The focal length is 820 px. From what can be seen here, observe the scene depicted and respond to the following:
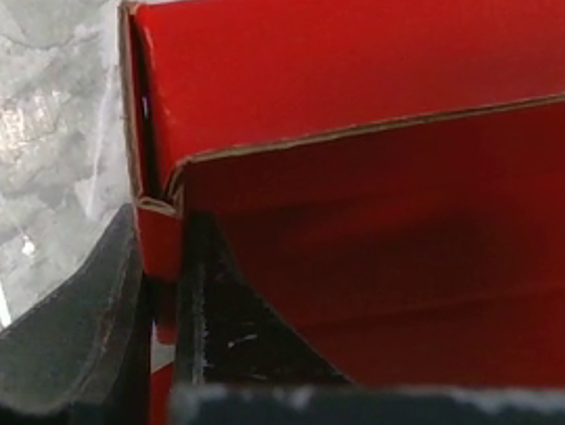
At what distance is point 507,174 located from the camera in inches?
6.10

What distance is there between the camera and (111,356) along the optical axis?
3.23 inches

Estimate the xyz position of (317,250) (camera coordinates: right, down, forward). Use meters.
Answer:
(0.006, 0.007, 0.161)

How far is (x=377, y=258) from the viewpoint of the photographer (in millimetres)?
161

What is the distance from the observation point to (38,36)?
0.161 meters

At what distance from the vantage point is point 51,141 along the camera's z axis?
16.2 cm

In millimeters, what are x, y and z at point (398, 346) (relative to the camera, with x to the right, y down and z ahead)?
(22, 25, 163)

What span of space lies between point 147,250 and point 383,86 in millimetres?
41

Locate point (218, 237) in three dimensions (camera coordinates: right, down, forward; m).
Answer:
(-0.010, 0.004, 0.127)

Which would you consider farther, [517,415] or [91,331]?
[91,331]

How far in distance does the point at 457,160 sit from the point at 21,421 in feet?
0.363

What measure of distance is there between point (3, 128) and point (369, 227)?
75 mm

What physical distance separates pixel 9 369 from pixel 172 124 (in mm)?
30

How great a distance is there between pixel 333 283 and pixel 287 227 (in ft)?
0.048

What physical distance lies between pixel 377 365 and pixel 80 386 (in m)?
0.099

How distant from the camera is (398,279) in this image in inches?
6.38

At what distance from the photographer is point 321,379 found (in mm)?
81

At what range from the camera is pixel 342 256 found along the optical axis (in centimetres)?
16.1

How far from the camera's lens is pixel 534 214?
0.162 m
